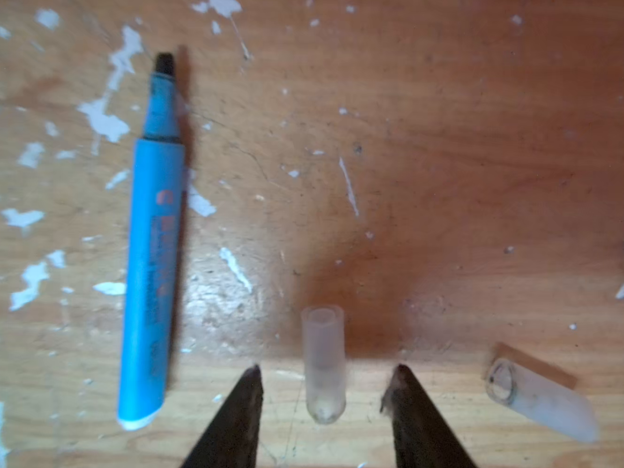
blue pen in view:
yes
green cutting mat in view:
no
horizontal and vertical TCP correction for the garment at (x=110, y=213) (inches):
garment not found
